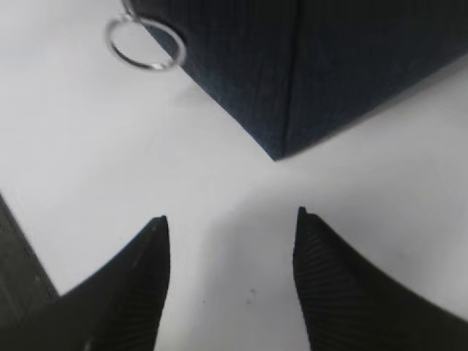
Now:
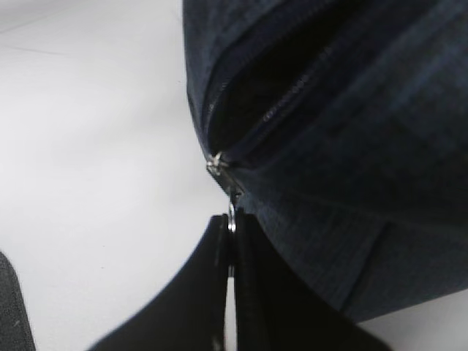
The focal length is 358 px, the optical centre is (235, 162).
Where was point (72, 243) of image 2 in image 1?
[31, 133]
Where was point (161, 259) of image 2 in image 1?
[119, 133]
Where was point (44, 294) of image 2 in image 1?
[13, 180]
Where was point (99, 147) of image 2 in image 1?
[40, 43]
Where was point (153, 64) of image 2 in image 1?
out of view
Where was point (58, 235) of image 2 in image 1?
[15, 128]
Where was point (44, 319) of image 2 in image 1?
[18, 200]
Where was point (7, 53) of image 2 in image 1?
out of view
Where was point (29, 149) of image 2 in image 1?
out of view
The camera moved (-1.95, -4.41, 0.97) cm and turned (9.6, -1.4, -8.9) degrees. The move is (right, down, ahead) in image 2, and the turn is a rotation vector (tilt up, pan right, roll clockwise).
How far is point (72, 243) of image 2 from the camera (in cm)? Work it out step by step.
In image 1: (31, 133)
Lens distortion: small
Corrected for the turn = (31, 133) rotated by (-9.6, 1.4, 8.9) degrees = (46, 163)
Disparity in y = 163 - 243 = -80 px
Pixels from centre = 163 - 162 = 1 px
Depth = (focal length * move down - pixels from centre * move ahead) / disparity = (358 * (-4.41) - 1 * 0.97) / (-80) = (-1578.78 - 0.97) / (-80) = -1579.75 / (-80) = 19.7 cm
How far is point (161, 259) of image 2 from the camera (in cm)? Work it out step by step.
In image 1: (119, 133)
Lens distortion: small
Corrected for the turn = (119, 133) rotated by (-9.6, 1.4, 8.9) degrees = (130, 176)
Disparity in y = 176 - 259 = -83 px
Pixels from centre = 176 - 162 = 14 px
Depth = (focal length * move down - pixels from centre * move ahead) / disparity = (358 * (-4.41) - 14 * 0.97) / (-83) = (-1578.78 - 13.58) / (-83) = -1592.36 / (-83) = 19.2 cm
